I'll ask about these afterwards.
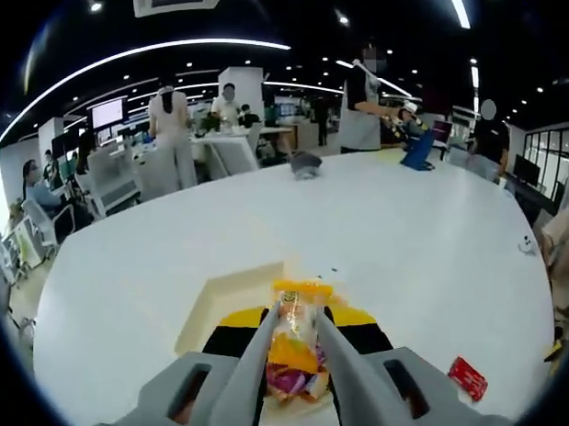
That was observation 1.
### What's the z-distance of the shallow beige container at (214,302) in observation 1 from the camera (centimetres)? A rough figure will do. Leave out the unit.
26

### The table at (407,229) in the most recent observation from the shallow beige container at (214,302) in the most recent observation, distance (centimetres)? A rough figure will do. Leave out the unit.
48

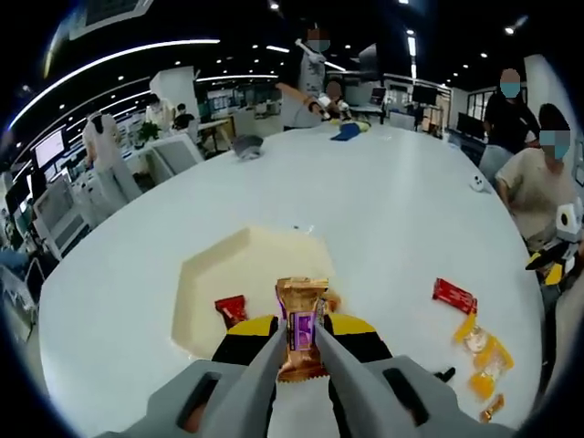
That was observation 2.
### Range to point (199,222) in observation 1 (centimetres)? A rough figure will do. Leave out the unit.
49

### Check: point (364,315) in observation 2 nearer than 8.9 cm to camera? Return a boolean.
false

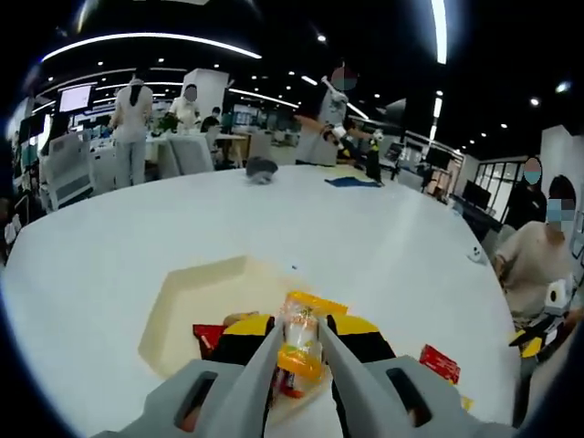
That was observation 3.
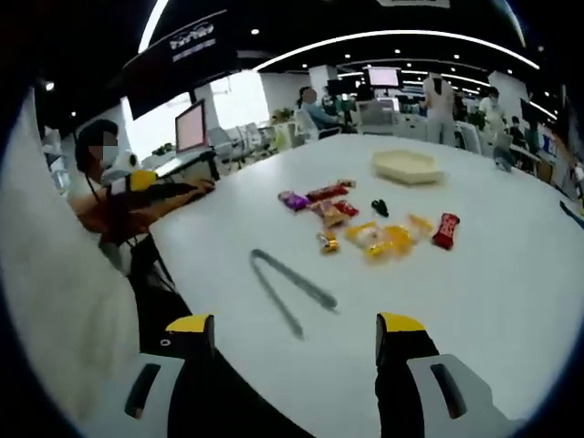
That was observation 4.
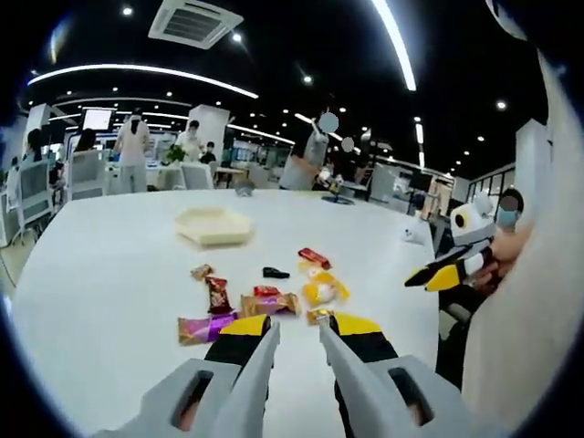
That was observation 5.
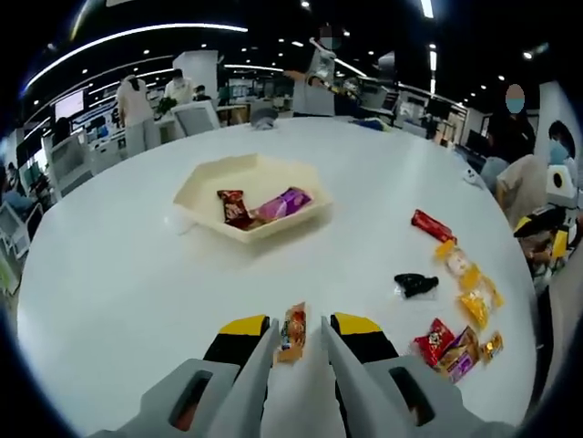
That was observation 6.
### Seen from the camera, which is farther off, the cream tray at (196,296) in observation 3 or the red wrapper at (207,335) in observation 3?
cream tray

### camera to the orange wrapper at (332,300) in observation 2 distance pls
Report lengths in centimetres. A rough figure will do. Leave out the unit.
20

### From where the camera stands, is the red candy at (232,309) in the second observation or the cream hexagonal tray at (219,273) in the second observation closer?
red candy

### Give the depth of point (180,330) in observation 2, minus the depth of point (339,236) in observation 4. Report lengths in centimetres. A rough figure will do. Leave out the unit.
-12

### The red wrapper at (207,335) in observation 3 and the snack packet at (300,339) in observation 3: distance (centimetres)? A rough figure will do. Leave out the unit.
11

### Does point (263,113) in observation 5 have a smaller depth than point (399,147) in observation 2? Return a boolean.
false

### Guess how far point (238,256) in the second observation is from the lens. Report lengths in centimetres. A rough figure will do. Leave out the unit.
27

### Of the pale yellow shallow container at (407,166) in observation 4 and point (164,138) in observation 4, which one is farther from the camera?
point (164,138) in observation 4

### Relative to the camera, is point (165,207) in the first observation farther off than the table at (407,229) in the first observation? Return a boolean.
true

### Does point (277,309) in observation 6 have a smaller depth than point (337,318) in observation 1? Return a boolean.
false

